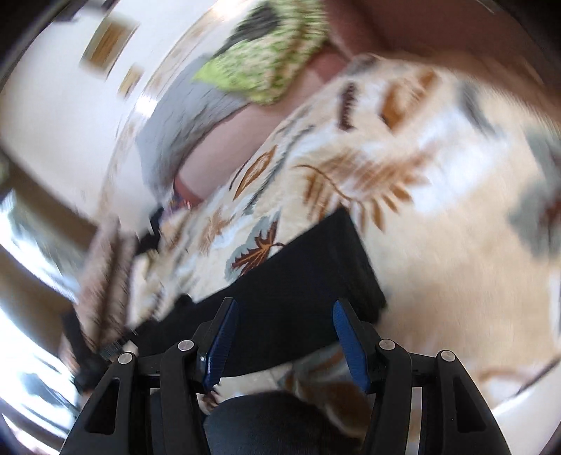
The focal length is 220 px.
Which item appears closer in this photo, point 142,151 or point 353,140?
point 353,140

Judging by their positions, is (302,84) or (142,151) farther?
(142,151)

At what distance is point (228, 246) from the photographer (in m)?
0.366

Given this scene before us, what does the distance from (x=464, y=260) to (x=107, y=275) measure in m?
0.969

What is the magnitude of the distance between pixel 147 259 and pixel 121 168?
68.3 cm

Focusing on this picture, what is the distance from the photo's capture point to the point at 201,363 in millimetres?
69

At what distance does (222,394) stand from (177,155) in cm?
77.8

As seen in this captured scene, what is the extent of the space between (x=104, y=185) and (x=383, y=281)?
5.160 ft

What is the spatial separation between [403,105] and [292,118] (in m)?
0.375

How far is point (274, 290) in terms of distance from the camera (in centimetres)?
20.4

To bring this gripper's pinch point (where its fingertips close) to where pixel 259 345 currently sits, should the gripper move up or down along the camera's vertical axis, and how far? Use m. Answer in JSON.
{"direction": "down", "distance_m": 0.057}

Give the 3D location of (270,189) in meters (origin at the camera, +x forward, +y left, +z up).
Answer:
(0.364, 0.019, 0.101)

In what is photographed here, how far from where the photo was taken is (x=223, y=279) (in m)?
0.324

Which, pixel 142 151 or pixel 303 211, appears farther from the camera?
pixel 142 151

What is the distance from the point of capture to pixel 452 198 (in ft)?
0.394

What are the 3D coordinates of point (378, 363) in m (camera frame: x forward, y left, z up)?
(0.068, -0.036, -0.043)

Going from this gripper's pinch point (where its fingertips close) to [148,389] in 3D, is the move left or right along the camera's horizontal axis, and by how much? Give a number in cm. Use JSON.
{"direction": "left", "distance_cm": 5.5}

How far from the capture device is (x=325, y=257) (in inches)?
7.07

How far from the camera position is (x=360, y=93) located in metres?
0.316

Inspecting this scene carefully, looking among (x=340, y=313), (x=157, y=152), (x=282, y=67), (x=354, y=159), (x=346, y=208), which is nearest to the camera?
(x=340, y=313)

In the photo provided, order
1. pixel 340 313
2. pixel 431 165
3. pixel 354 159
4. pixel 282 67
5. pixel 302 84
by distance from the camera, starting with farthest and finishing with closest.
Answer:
pixel 302 84 → pixel 282 67 → pixel 354 159 → pixel 431 165 → pixel 340 313

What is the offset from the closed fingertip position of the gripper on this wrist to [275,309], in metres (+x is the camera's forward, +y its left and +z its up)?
(0.064, 0.008, -0.020)

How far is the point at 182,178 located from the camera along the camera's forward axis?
76.7 cm

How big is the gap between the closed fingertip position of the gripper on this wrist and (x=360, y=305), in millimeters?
55

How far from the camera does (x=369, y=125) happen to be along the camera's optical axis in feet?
0.813

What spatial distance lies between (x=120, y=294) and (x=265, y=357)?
30.53 inches

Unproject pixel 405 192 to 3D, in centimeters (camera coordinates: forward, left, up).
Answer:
(15.8, -10.4, 4.7)
